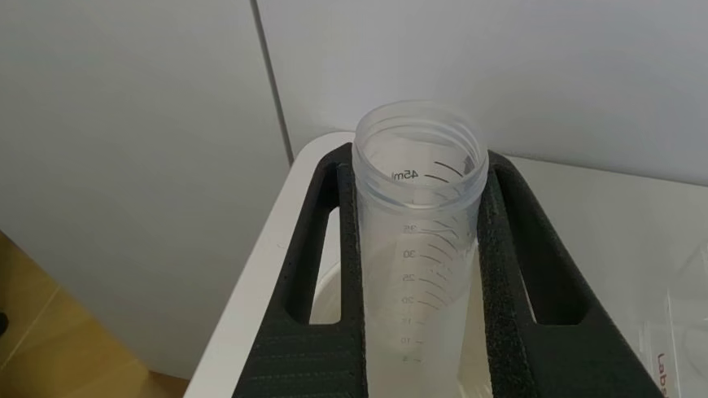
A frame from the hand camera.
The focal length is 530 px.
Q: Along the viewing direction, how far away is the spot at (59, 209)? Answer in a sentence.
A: The depth is 60.2 cm.
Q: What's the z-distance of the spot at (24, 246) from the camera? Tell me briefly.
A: Estimated at 72.9 cm.
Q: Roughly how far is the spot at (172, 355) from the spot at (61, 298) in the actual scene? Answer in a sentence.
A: I'd say 49.1 cm.
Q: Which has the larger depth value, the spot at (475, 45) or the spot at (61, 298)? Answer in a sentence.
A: It's the spot at (61, 298).
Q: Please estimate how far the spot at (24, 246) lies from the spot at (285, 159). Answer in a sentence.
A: It's about 53.0 cm.
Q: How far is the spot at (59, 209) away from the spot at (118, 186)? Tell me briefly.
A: roughly 13.8 cm
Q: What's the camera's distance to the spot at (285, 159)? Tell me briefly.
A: Maybe 39.2 cm.
